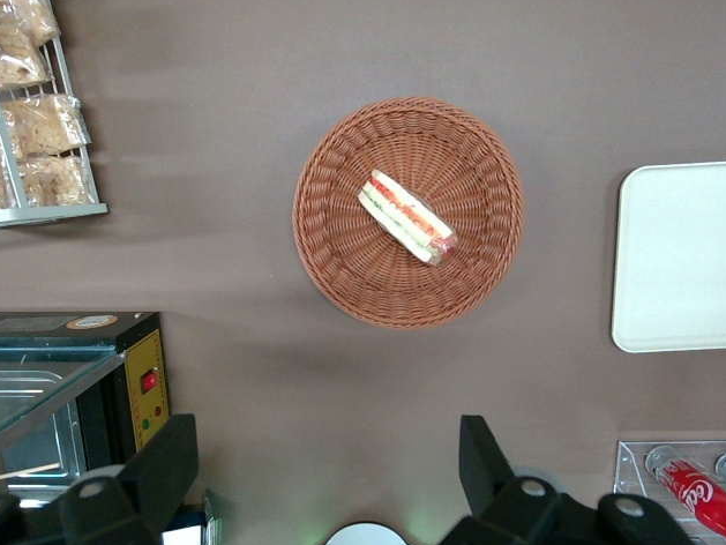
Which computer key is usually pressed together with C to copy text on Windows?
The Ctrl key.
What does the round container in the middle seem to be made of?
It seems to be made of woven wicker.
What's the spatial distance between the spot at 20,271 and the sandwich at 406,217, in cm? Digits only.
57.5
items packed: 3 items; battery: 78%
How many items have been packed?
3 items have been packed.
So how far away from us is the sandwich at 406,217 in this picture, in cm? Digits only.
52.7
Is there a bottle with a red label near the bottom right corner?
Yes, there is.
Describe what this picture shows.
A wrapped sandwich sits in a round woven basket on a grey surface, with a white tray, a rack of bagged food, a black and yellow appliance and a red-labelled bottle around it, and dark gripper jaws at the bottom.
